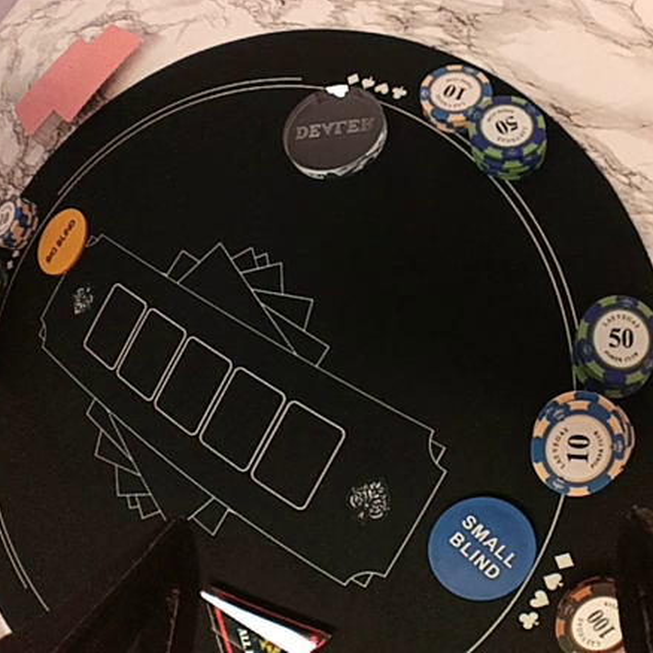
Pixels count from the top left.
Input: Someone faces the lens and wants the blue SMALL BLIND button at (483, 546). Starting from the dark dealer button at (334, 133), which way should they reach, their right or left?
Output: Left.
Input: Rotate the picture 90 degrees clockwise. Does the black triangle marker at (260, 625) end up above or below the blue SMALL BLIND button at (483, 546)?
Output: Above.
